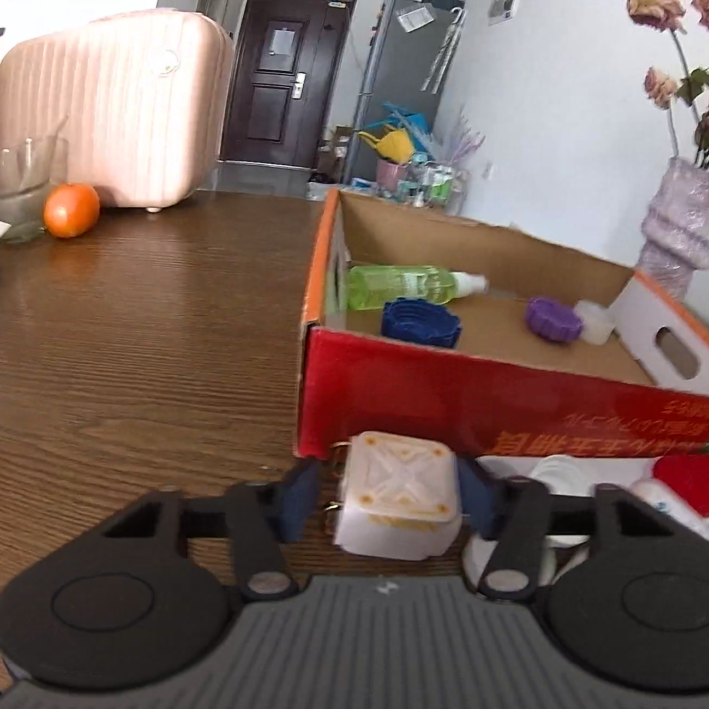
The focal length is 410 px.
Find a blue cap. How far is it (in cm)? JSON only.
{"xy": [417, 321], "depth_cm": 27.1}
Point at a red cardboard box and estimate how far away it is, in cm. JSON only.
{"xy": [511, 395], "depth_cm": 16.1}
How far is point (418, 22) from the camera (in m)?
2.08
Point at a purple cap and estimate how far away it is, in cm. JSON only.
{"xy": [553, 321], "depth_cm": 32.4}
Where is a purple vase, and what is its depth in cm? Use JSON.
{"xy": [686, 215], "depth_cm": 45.3}
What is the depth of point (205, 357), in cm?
21.9
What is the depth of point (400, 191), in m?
2.23
